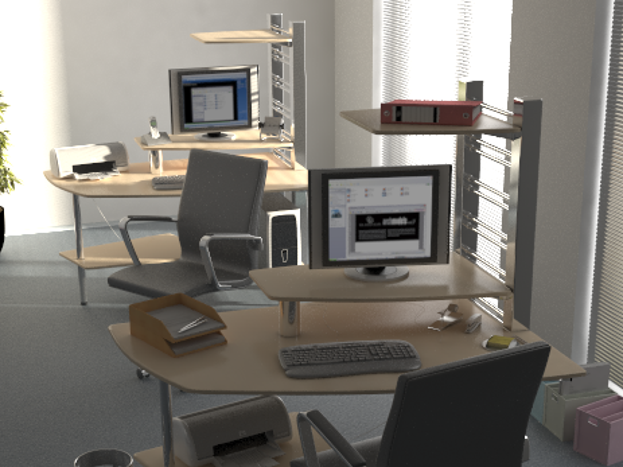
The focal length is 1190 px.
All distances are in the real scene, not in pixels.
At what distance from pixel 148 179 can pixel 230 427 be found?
2.69 meters

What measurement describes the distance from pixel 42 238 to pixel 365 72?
2.51 meters

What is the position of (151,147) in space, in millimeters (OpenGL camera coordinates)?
(-920, 492, -6855)

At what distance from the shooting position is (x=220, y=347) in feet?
13.9

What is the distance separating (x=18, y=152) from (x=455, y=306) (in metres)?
4.69

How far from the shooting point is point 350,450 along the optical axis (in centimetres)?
341

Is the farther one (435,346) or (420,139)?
(420,139)

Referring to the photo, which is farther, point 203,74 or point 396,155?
point 396,155

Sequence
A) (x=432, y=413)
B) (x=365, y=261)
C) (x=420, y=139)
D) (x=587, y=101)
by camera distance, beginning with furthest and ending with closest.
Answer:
1. (x=420, y=139)
2. (x=587, y=101)
3. (x=365, y=261)
4. (x=432, y=413)

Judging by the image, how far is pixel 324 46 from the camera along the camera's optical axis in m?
8.76

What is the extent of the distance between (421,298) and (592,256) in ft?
5.43

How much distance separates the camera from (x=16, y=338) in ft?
21.0

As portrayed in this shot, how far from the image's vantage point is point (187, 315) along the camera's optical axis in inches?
171

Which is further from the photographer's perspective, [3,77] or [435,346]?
[3,77]

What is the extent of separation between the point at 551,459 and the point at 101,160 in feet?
10.6

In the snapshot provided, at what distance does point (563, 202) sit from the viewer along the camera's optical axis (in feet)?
18.7

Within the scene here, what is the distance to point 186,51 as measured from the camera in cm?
846

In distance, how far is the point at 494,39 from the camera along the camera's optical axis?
641 cm

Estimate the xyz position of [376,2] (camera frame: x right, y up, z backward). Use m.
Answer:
(0.41, 1.50, -7.94)

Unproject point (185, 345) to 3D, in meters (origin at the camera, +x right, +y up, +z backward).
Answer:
(-0.45, -0.39, -4.18)

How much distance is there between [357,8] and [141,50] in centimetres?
151

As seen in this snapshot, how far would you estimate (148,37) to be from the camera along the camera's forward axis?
836cm

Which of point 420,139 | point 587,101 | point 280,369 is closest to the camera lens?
point 280,369
